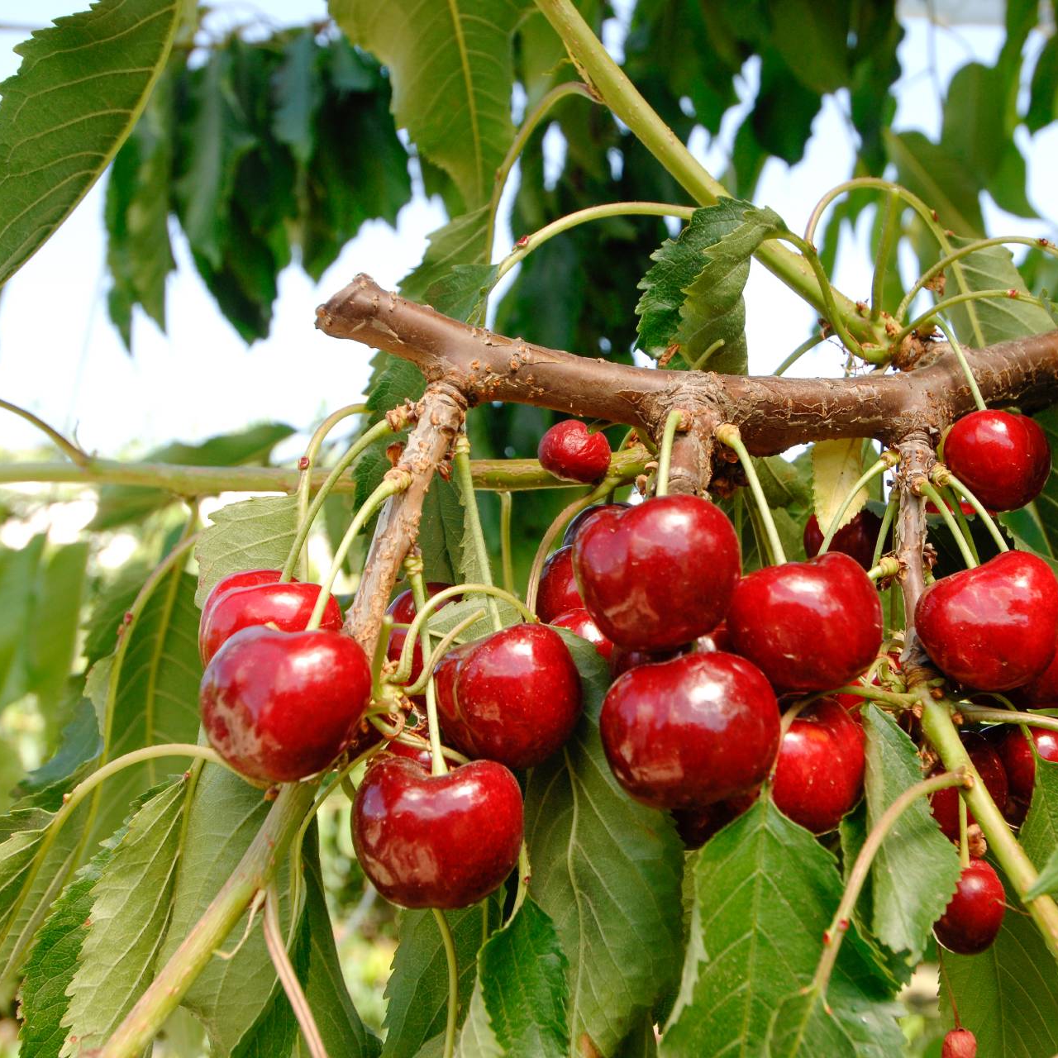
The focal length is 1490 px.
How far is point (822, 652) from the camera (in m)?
0.218
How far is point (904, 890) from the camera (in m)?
0.211
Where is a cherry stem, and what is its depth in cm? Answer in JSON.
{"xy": [866, 866], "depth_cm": 20.1}
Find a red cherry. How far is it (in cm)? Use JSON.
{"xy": [690, 730], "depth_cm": 20.4}
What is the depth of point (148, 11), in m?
0.307
